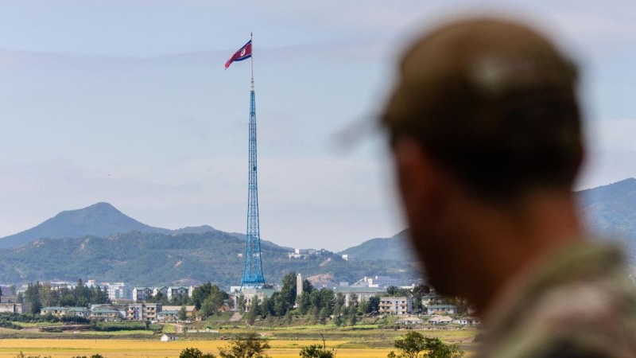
How about the camouflage cap seen at column 487, row 96, does it exceed 0.11 m across? True or false?
=> true
